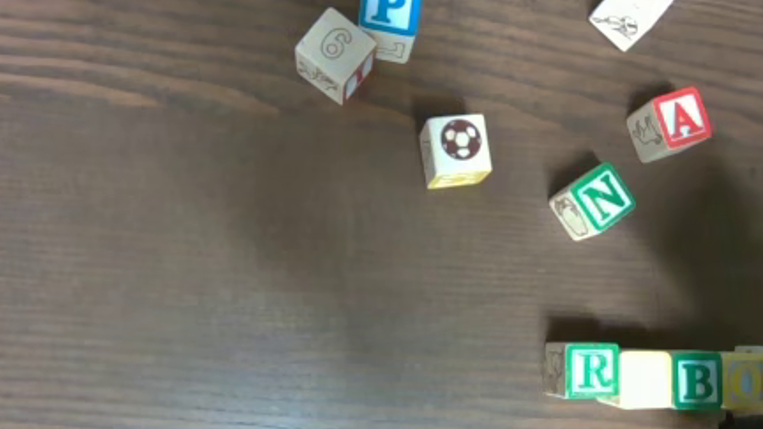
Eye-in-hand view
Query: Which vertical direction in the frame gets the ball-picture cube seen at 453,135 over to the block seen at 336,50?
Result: Up.
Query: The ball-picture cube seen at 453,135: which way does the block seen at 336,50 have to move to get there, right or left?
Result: Right.
